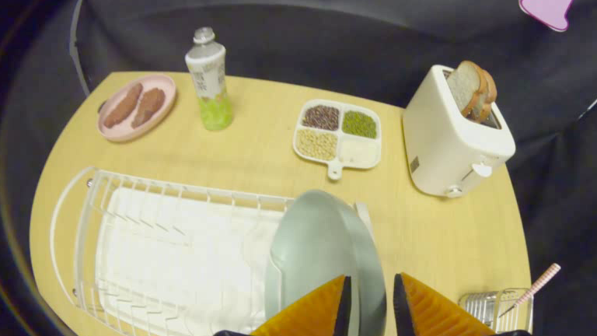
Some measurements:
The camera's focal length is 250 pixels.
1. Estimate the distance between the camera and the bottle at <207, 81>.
roughly 380 millimeters
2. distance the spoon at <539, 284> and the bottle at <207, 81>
roughly 671 millimeters
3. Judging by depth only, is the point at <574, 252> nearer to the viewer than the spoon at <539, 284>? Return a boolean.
false
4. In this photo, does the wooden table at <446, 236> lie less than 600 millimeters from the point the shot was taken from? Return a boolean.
true
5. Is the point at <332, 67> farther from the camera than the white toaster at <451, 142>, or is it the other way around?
the point at <332, 67>
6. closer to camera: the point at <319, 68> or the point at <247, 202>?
the point at <247, 202>
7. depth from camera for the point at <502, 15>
roughly 340 millimeters
